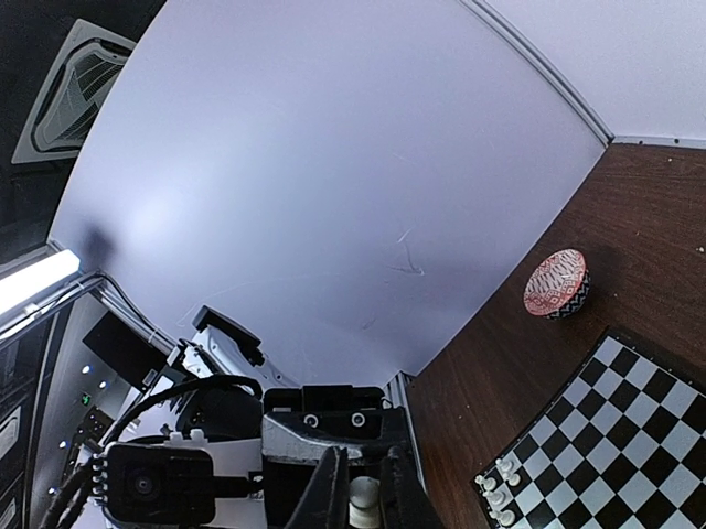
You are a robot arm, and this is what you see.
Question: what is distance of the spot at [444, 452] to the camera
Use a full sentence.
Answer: Along the camera's viewing axis, the spot at [444, 452] is 21.5 inches out.

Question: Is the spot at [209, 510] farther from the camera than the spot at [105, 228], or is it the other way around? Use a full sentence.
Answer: Out of the spot at [209, 510] and the spot at [105, 228], the one further from the camera is the spot at [105, 228].

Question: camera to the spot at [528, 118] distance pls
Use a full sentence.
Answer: From the lens, the spot at [528, 118] is about 27.1 inches away.

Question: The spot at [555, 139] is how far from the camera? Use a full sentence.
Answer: The spot at [555, 139] sits 27.6 inches from the camera.

